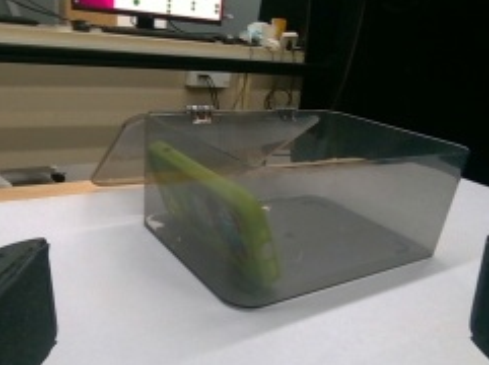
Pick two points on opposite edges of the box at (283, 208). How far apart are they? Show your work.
Real size ≈ 25.4 cm
Edge pixels: (145, 206), (447, 212)
Size in the image = sqrt((447 - 145)^2 + (212 - 206)^2) = 302 px
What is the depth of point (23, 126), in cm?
138.8
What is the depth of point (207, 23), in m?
1.856
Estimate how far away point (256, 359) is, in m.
0.247
